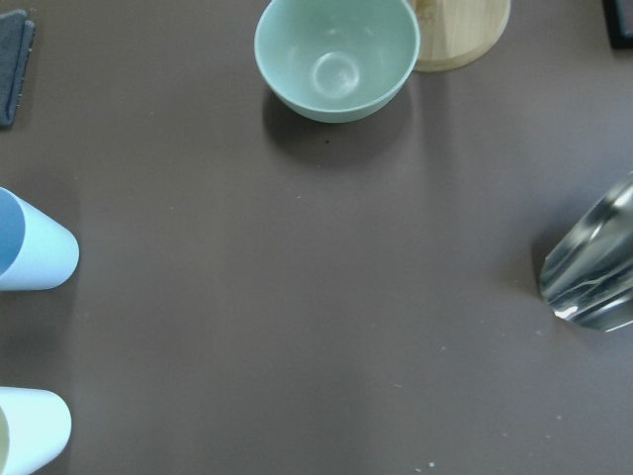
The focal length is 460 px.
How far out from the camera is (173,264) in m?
0.394

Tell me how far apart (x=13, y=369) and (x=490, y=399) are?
0.389 metres

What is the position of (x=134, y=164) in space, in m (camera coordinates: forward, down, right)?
(0.419, -0.065, -0.168)

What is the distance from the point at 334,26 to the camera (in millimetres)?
424

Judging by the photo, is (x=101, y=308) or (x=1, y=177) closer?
(x=101, y=308)

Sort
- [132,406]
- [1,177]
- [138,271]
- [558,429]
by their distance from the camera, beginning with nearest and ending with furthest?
1. [558,429]
2. [132,406]
3. [138,271]
4. [1,177]

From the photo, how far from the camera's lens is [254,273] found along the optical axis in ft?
1.268

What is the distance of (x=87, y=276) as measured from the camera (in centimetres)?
39.7

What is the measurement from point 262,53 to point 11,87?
259 millimetres

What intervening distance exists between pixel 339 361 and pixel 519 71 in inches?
11.88

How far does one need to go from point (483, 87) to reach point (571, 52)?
0.285ft

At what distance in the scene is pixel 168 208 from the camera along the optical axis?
407 mm

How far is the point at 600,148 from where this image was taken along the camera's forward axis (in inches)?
15.31

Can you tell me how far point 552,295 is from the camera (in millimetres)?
356

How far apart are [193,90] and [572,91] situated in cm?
34.4

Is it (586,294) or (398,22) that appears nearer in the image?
(586,294)

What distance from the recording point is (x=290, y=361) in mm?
367

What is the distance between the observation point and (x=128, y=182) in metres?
0.416

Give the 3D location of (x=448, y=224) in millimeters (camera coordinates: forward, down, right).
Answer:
(384, -10, 110)

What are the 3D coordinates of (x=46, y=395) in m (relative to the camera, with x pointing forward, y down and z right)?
(0.358, 0.125, -0.213)

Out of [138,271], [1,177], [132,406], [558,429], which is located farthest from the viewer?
[1,177]

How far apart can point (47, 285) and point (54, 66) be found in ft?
0.736

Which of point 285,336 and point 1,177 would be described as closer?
point 285,336
